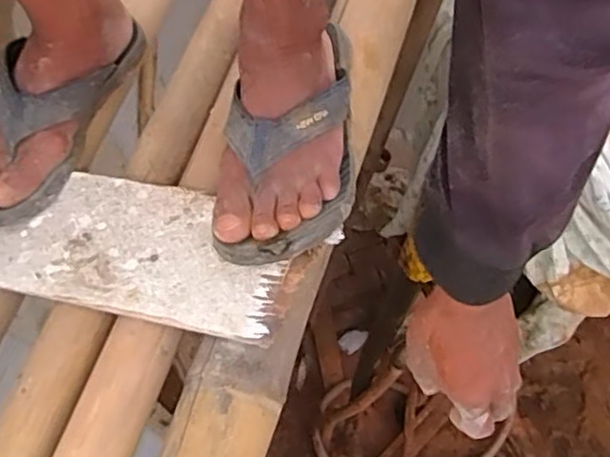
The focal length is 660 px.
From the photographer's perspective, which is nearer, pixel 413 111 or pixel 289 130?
pixel 289 130

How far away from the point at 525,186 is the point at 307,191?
242mm

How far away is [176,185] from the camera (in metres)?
0.594

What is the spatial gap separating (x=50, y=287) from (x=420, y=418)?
2.257 meters

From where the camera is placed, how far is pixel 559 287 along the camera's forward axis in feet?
3.357

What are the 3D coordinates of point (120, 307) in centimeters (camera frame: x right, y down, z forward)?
(-14.2, 6.2, 51.3)

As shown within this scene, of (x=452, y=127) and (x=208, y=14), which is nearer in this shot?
(x=452, y=127)

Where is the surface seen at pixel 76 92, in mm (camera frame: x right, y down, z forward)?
(-196, -115, 596)

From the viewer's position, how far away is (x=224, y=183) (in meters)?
0.528

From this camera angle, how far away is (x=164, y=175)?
23.67 inches

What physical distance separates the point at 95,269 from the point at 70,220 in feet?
0.197

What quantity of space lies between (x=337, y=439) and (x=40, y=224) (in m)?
2.223

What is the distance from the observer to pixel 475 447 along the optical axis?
8.792ft

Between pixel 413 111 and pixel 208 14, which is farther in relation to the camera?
pixel 413 111

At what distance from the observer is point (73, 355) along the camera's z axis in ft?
1.709

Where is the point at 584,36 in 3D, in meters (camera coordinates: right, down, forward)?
(0.105, -0.072, 0.252)

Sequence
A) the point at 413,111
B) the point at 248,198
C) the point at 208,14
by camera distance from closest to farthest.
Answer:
the point at 248,198
the point at 208,14
the point at 413,111

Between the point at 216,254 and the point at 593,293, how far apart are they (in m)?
0.770

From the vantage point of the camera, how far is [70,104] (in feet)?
1.943

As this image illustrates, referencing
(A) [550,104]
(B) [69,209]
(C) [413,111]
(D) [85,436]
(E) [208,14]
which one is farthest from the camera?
(C) [413,111]

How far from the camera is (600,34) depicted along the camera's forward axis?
25.0 cm

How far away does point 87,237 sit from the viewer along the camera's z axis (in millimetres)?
558

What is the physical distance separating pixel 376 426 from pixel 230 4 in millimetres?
2318
